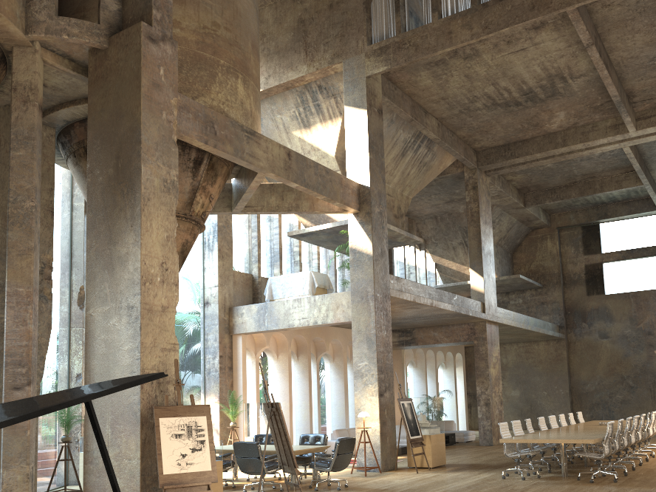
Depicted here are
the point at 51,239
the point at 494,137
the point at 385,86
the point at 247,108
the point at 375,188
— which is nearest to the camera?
the point at 51,239

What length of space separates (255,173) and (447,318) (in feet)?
29.9

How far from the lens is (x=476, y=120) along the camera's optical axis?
62.6 ft

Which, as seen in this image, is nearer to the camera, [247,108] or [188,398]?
[247,108]

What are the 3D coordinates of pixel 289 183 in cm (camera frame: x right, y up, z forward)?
(-74, 118, 1268)

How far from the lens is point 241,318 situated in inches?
653

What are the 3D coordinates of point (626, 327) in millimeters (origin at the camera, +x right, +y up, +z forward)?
(12355, -3359, 26456)

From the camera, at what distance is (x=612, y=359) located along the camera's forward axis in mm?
26521

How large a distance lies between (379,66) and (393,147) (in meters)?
3.93

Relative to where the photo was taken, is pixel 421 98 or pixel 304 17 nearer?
pixel 304 17

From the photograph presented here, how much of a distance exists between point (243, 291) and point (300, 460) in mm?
6610

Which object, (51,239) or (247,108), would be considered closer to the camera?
(51,239)

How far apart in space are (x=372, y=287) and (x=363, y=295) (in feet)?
0.93

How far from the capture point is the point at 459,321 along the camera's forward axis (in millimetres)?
20011

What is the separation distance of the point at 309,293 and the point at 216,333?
8.59 ft

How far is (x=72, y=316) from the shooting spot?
13.5m

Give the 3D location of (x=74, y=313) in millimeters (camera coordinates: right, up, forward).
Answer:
(-5285, -1412, 13530)

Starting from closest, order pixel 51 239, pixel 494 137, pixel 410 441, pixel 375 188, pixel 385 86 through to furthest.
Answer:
pixel 51 239 < pixel 410 441 < pixel 375 188 < pixel 385 86 < pixel 494 137

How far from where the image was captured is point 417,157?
19.9 m

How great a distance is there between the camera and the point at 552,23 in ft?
47.3

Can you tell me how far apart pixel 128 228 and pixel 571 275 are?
2381cm

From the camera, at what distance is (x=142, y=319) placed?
7.94 metres

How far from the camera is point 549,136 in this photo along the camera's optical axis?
2011 centimetres
